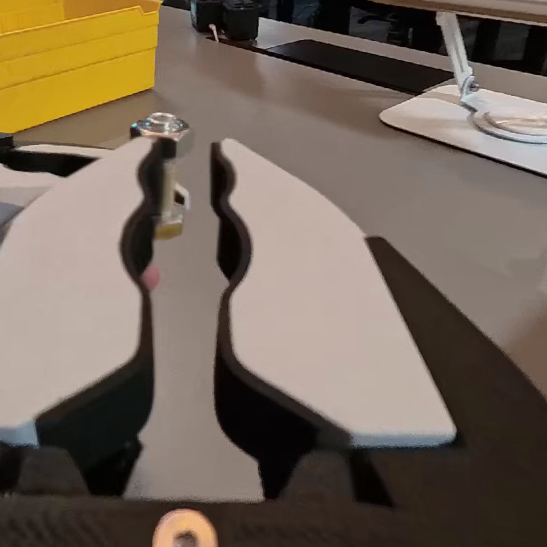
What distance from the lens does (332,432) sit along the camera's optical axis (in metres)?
0.072

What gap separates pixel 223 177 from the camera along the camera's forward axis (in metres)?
0.114

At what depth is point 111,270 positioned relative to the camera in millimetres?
86

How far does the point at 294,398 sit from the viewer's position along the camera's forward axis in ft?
0.242

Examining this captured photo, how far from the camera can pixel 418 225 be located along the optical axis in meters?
0.403

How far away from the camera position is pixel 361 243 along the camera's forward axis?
9.9 centimetres

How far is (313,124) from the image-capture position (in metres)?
0.545

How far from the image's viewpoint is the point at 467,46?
2773 mm

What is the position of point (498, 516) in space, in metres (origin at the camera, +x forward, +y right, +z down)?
(0.068, 0.023, 0.024)

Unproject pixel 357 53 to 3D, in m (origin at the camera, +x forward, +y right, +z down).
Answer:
(0.760, 0.118, -0.325)

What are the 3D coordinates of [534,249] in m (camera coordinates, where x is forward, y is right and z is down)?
(0.389, 0.166, -0.023)

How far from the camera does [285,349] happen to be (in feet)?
0.260
